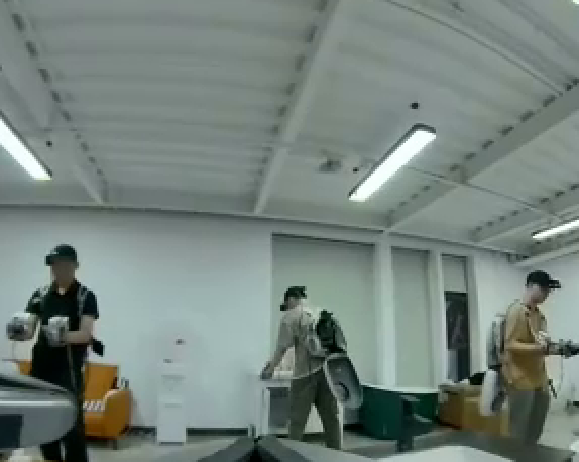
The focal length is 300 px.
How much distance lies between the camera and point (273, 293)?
3.63 meters

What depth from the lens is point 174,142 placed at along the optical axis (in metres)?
2.66

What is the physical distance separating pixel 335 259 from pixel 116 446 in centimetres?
335.1

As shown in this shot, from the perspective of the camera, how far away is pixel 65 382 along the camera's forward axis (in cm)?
131.6

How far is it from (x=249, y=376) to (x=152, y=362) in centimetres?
109.9

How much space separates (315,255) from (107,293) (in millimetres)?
2583

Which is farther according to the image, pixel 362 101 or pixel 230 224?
pixel 230 224

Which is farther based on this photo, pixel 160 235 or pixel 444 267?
pixel 444 267

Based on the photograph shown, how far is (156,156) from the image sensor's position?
284.5 cm

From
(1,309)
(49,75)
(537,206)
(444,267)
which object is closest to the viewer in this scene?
(49,75)

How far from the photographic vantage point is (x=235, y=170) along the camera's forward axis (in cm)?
314.9

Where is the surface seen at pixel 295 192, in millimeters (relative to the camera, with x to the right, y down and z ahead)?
(74, -450, 3628)

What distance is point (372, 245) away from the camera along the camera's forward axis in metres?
4.27

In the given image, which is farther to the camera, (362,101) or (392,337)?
(392,337)

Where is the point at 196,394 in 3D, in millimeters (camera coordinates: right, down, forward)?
(-998, 1754, 2892)

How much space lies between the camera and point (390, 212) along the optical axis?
13.369 ft

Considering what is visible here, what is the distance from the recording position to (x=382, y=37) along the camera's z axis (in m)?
1.73

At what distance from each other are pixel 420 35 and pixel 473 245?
358.6 cm

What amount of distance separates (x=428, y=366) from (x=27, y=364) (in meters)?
5.18

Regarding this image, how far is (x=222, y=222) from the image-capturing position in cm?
367.5

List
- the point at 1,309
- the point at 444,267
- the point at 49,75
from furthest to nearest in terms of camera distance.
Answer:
the point at 444,267, the point at 1,309, the point at 49,75

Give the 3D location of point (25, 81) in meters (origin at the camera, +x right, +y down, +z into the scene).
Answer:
(-1.687, -1.087, 1.572)

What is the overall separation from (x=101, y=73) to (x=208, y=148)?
1139 millimetres
